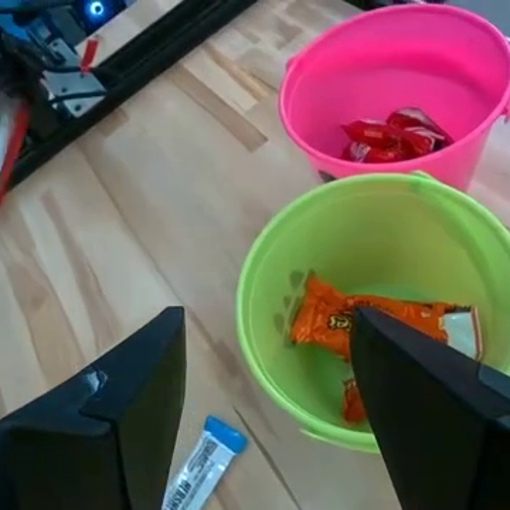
**Fingertips to the green cup: how far? Report lengths in centimetres. Tell me briefly.**
21.5 centimetres away.

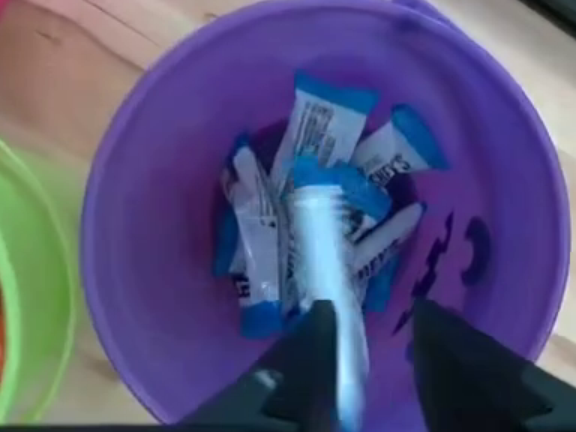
**Fingertips to the purple cup: how far? Report lengths in centimetres. Tell me briefly.**
9.9 centimetres away.

